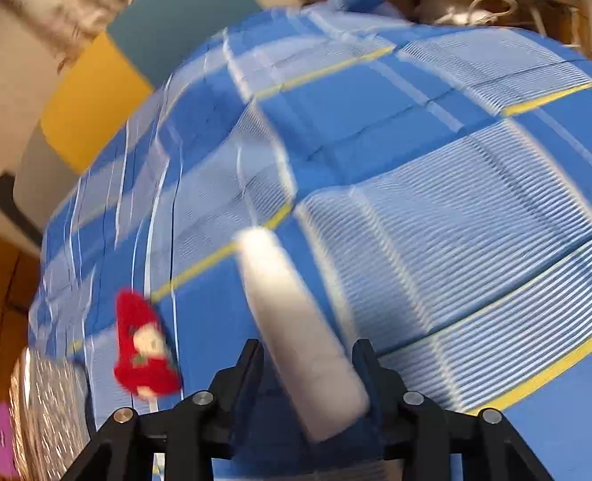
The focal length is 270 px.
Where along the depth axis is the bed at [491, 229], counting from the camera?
12.4 cm
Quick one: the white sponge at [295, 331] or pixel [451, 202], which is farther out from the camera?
Pixel [451, 202]
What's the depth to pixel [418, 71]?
21.1 cm
